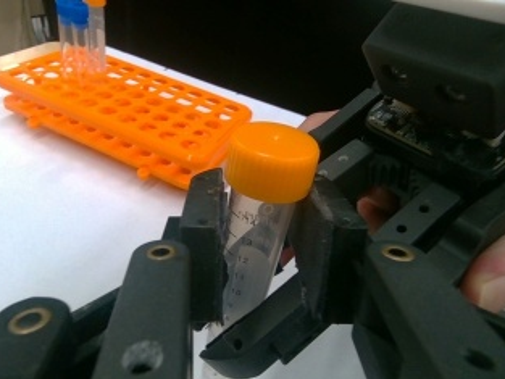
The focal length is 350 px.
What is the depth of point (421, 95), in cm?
12.0
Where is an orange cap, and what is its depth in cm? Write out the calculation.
Location: (271, 163)
Edges: (229, 151), (314, 173)
Span in pixels = √((314 - 229)² + (173 - 151)²) = 88 px
Real span ≈ 2.2 cm
Depth = focal length · real span / span in pixels = 350 · 2.2 / 88 = 8.8 cm
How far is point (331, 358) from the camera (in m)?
0.228
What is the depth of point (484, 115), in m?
0.104
